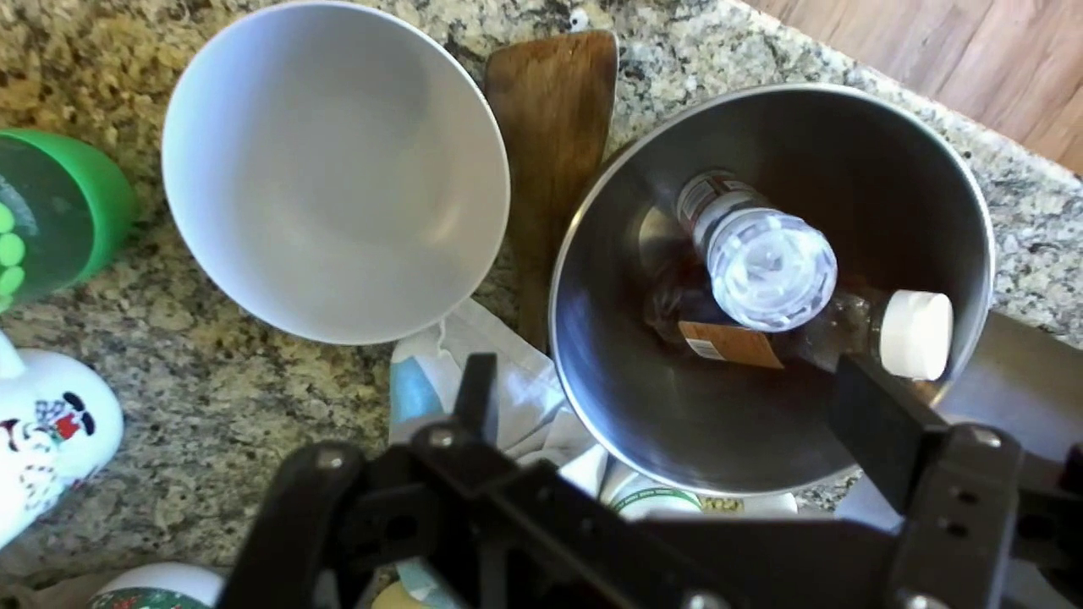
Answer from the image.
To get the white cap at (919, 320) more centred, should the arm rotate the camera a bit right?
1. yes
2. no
1. yes
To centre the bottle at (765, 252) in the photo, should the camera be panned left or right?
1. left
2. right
2. right
